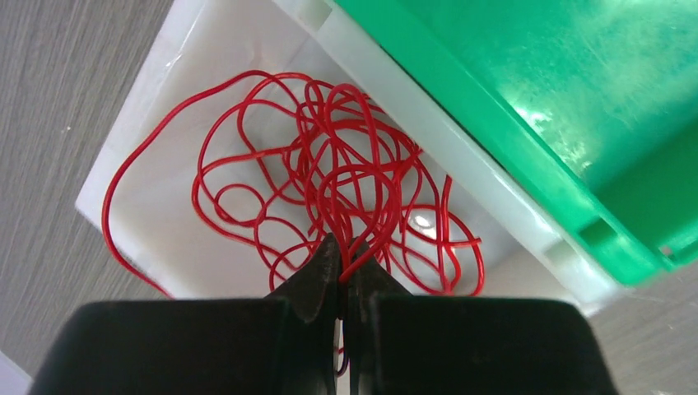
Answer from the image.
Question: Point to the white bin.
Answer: column 164, row 239

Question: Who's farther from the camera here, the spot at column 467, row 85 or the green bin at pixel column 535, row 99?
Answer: green bin at pixel column 535, row 99

